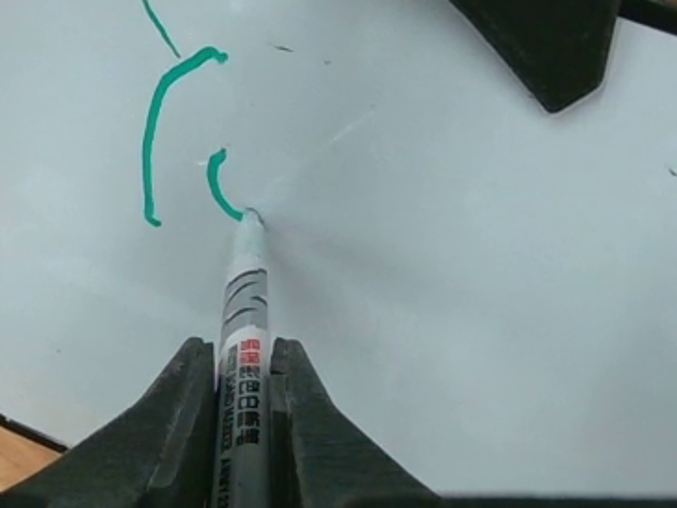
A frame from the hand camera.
How far off is the surface at 0,206 from the surface at 264,164 (centimetres)?
8.4 cm.
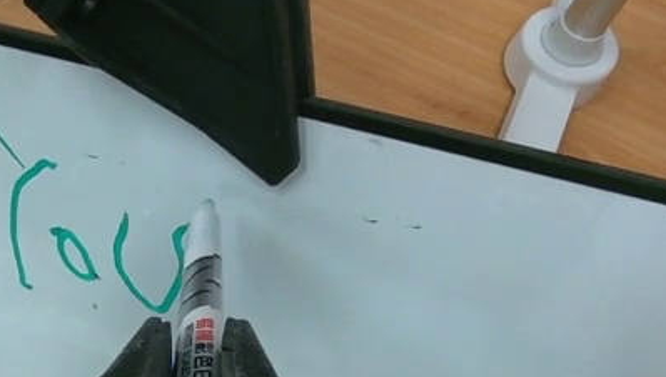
How far off is the surface at 116,12 from the surface at 151,366 (centimetres)?
10.6 cm.
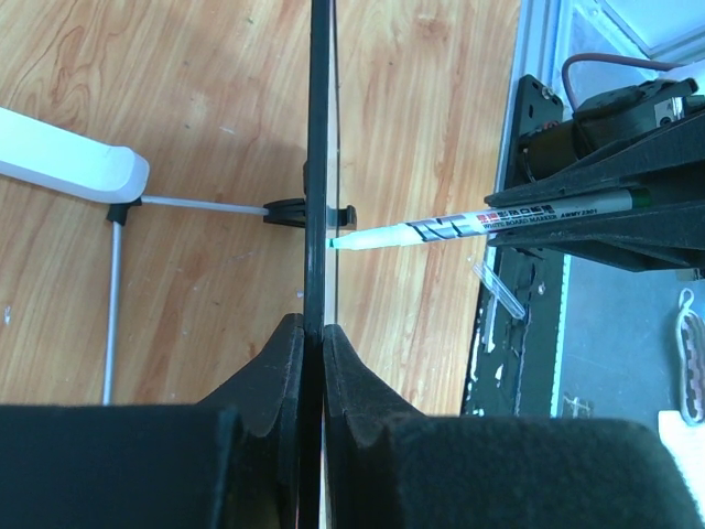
How far off is the surface at 690,229 from the surface at 442,142 (centimetres)?
30.7 cm.
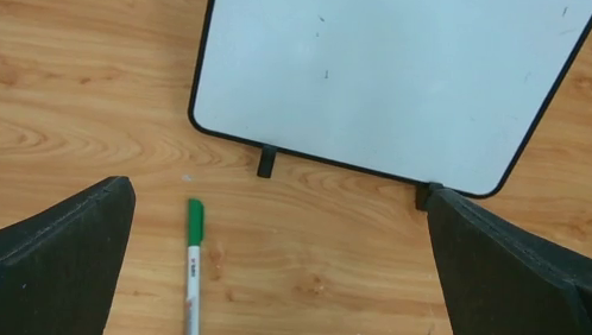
How far off is the surface at 259,311 from the surface at 278,235 (centimetres)?
6.8 cm.
